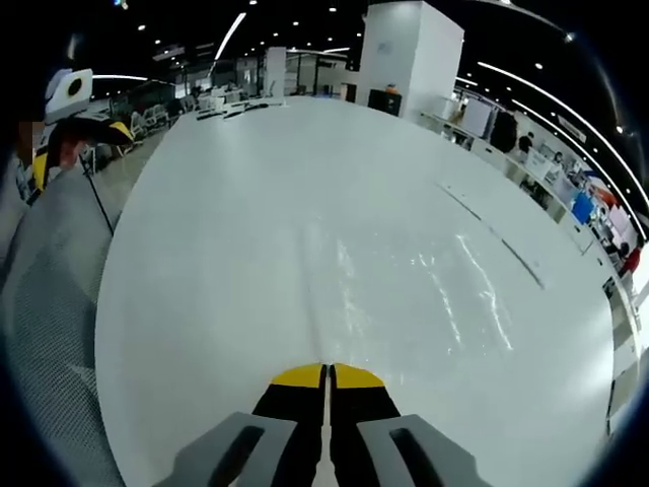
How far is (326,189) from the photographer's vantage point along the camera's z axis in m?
0.302

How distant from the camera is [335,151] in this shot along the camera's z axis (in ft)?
1.369

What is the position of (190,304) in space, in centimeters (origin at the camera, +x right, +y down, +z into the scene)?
(-12.1, 4.0, 16.1)

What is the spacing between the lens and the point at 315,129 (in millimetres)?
546

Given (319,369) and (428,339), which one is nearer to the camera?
(319,369)

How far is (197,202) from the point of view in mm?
263

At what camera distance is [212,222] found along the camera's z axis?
236 millimetres

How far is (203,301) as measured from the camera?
0.544ft

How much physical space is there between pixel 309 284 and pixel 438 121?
3.225 m

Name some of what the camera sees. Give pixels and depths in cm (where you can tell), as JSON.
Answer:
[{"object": "white desk", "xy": [203, 263], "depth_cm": 19.4}, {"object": "clear plastic zip bag", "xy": [406, 288]}]

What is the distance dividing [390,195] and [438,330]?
0.720 ft

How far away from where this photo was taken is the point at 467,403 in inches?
4.69

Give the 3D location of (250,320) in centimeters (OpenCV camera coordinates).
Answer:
(-6.0, 4.8, 16.1)

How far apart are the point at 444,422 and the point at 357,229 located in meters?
0.218

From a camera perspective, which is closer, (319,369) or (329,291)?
(319,369)

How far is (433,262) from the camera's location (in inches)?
8.79

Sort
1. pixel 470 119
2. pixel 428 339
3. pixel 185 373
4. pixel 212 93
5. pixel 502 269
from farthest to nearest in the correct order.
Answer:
1. pixel 212 93
2. pixel 470 119
3. pixel 502 269
4. pixel 428 339
5. pixel 185 373

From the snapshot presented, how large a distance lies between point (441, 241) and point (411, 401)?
0.199m
